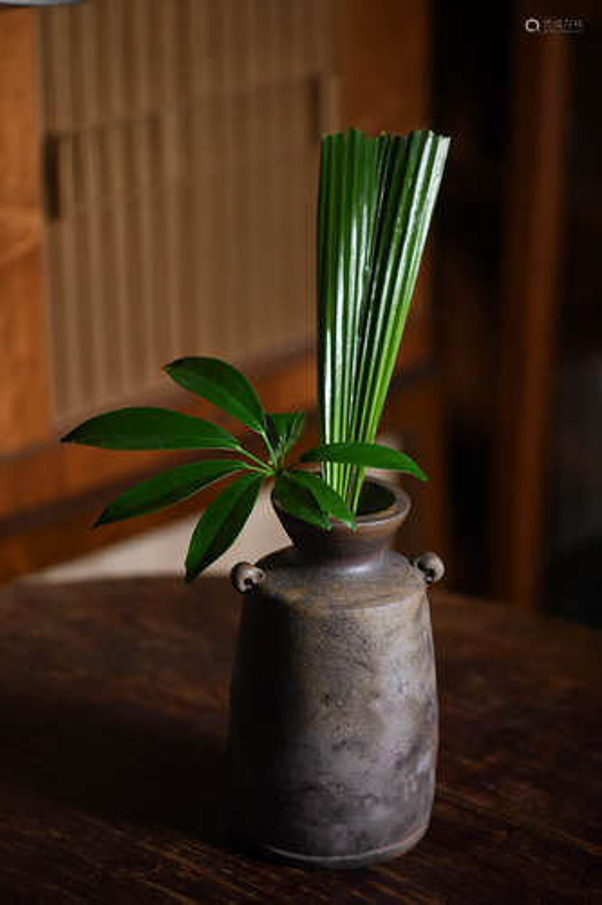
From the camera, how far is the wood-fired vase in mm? 1155 mm
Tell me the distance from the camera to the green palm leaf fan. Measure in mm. 1179 mm
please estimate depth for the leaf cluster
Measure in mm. 1133 mm
